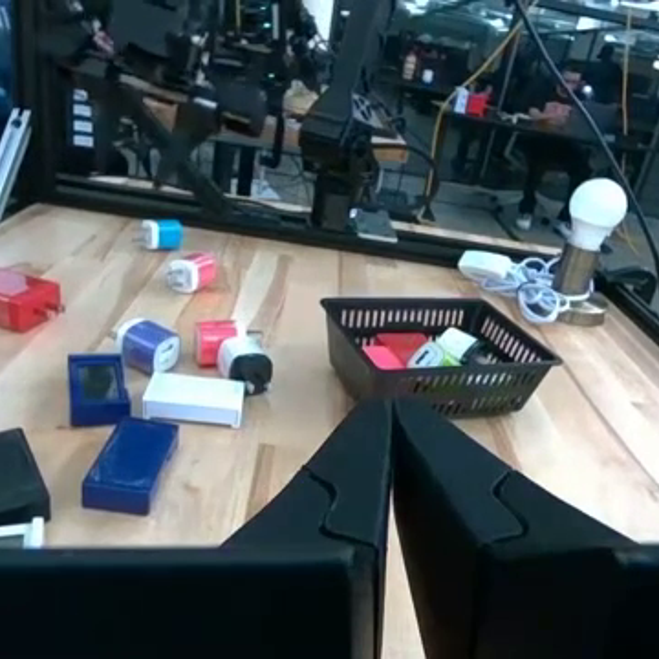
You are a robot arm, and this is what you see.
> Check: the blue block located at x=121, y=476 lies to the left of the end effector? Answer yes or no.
yes
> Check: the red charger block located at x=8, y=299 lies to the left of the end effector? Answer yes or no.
yes
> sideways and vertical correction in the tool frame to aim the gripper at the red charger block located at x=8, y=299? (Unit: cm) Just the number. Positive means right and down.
-26.1, 7.6
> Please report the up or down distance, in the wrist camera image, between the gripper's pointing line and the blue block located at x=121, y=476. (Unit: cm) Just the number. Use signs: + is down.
12.2
